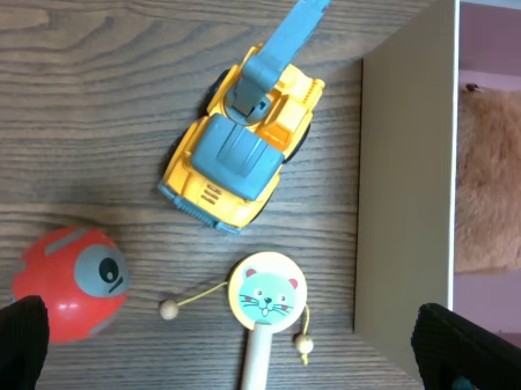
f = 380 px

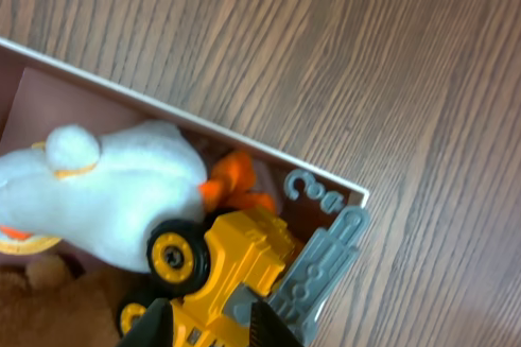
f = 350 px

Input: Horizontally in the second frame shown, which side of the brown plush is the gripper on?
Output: right
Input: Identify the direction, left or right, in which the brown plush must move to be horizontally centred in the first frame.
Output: left
